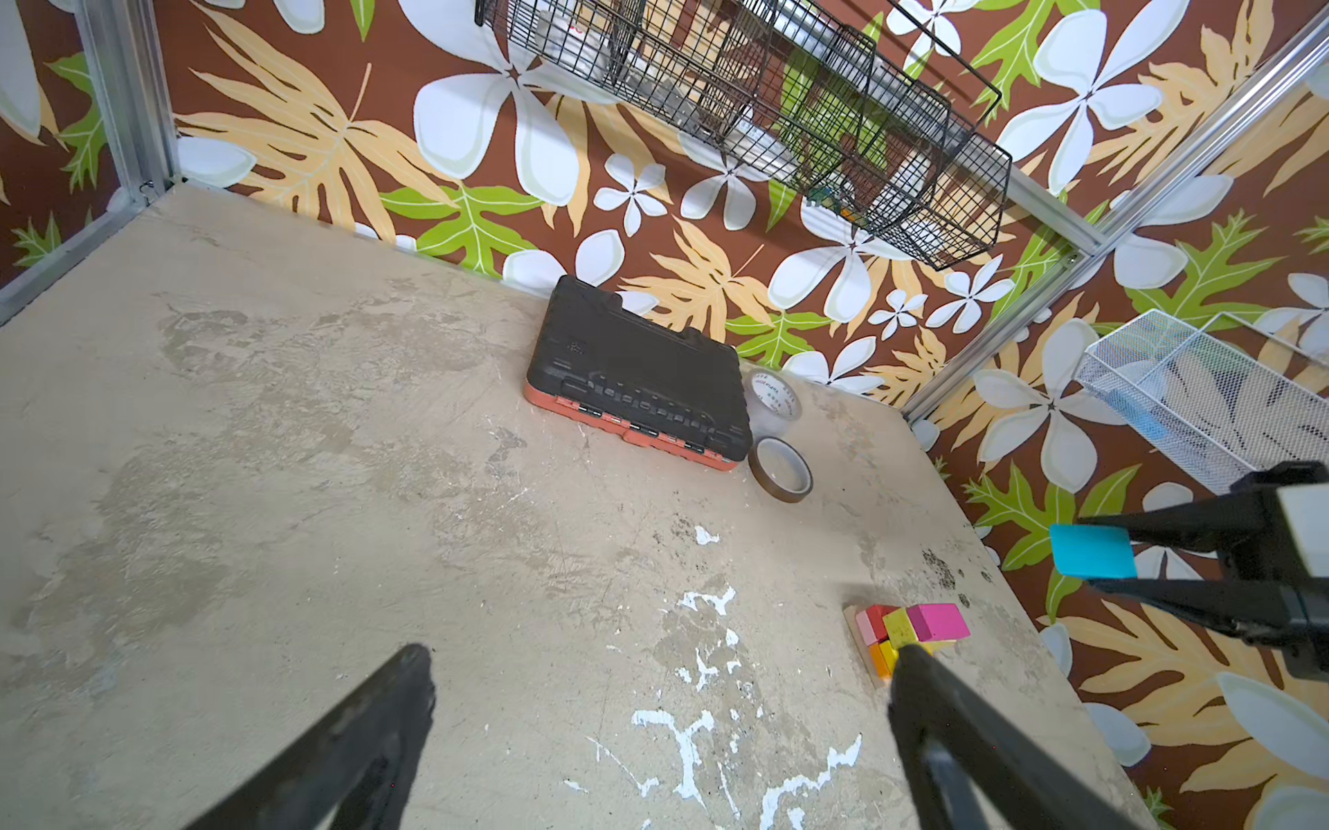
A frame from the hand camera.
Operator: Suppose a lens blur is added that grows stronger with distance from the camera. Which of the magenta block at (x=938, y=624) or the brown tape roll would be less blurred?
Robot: The magenta block
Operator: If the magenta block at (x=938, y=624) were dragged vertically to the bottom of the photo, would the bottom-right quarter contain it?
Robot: Yes
